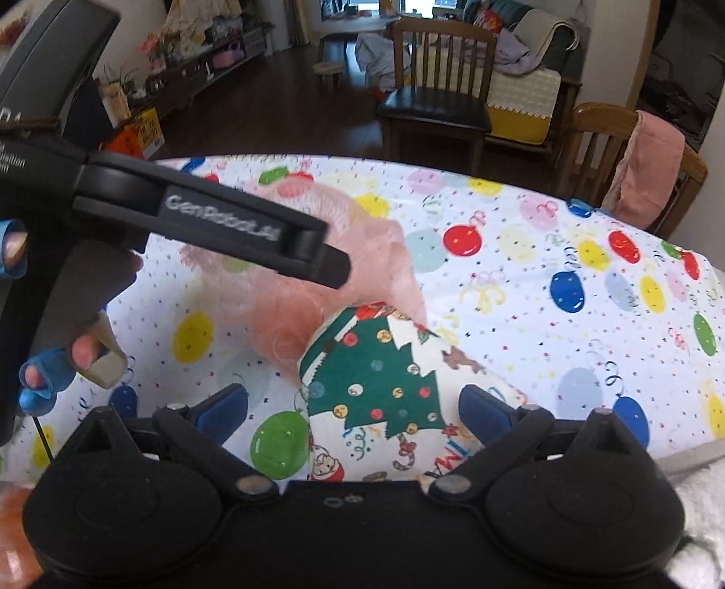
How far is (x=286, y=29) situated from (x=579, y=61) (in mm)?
3665

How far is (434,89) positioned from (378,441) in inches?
61.72

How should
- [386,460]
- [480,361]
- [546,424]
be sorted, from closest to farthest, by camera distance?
[546,424]
[386,460]
[480,361]

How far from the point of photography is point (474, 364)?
0.579 ft

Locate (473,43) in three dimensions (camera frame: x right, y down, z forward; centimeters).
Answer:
(49.6, -112.9, 104.5)

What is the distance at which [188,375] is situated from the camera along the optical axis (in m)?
0.236

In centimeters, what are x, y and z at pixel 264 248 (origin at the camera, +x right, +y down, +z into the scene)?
(-2.7, -1.8, 9.7)

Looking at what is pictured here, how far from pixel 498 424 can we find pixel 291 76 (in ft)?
11.128

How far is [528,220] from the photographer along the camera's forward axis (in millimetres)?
305

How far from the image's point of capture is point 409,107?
3.768ft

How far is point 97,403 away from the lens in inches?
8.70

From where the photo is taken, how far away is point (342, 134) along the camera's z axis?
1817mm

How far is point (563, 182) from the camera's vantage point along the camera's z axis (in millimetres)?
645

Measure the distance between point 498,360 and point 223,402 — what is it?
0.625ft

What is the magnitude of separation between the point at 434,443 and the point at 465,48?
1.570 m

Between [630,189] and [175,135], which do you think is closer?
[630,189]

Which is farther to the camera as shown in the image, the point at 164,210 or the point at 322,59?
the point at 322,59

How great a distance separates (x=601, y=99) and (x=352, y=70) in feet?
7.218

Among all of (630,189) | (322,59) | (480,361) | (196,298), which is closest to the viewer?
(480,361)

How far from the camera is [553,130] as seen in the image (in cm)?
134.2

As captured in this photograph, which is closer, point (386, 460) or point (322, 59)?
point (386, 460)

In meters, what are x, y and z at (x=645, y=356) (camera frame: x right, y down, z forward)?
(0.255, 0.042, 0.215)

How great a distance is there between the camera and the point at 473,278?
0.269 m
